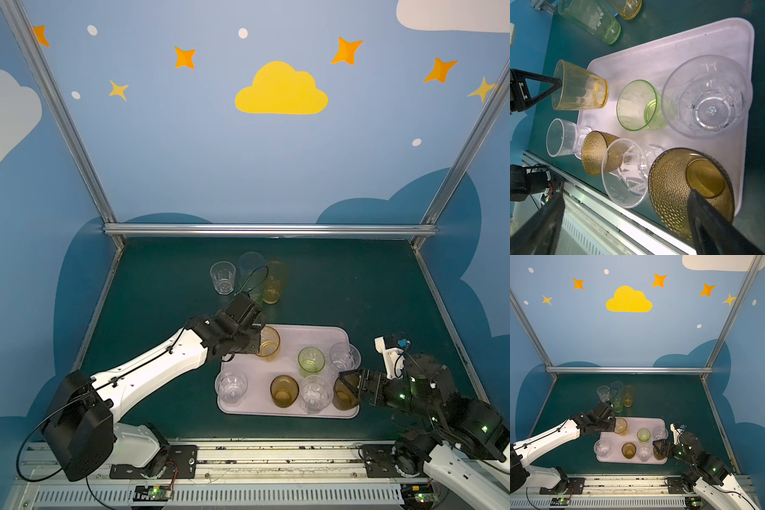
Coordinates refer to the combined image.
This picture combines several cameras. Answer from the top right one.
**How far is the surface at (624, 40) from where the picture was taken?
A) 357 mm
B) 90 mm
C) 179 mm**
A

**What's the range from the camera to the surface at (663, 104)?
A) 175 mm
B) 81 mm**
A

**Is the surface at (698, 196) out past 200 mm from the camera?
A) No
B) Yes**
A

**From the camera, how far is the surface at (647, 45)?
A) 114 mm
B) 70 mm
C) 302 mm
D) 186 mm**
C

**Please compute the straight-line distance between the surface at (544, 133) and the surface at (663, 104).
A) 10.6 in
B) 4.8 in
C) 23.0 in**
C

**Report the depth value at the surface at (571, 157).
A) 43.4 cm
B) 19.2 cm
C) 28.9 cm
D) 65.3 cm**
A

